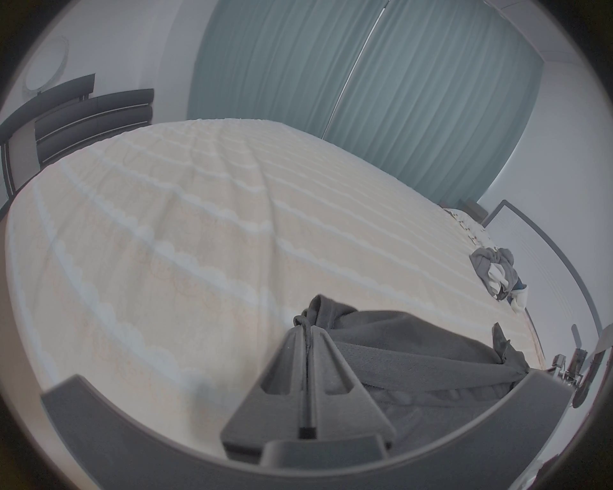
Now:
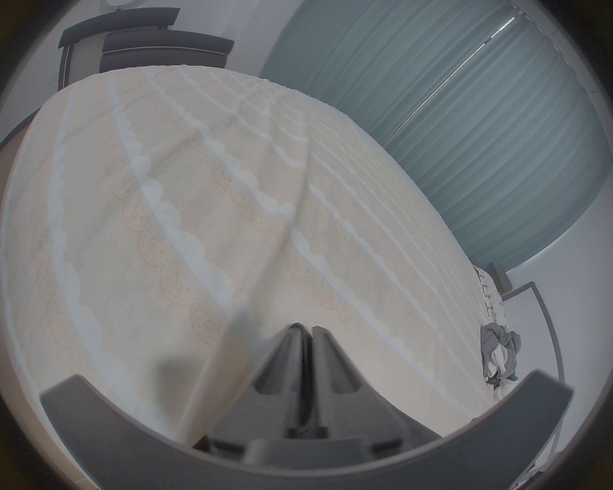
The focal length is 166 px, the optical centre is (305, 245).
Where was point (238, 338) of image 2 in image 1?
[271, 317]
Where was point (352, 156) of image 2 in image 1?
[298, 161]
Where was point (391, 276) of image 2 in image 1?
[362, 243]
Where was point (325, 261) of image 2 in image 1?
[307, 250]
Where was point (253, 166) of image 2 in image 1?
[227, 203]
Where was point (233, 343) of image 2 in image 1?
[269, 321]
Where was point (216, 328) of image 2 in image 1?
[254, 317]
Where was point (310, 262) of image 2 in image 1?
[296, 255]
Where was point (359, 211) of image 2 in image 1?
[319, 205]
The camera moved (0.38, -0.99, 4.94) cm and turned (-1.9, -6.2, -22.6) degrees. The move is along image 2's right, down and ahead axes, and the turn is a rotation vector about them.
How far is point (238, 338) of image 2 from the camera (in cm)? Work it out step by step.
Match in image 1: (271, 317)
Lens distortion: too large to triangulate
Depth by eye ≈ 8.0 cm
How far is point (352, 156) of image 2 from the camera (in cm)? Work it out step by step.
Match in image 1: (298, 161)
Lens distortion: too large to triangulate
Depth by eye ≈ 36.8 cm
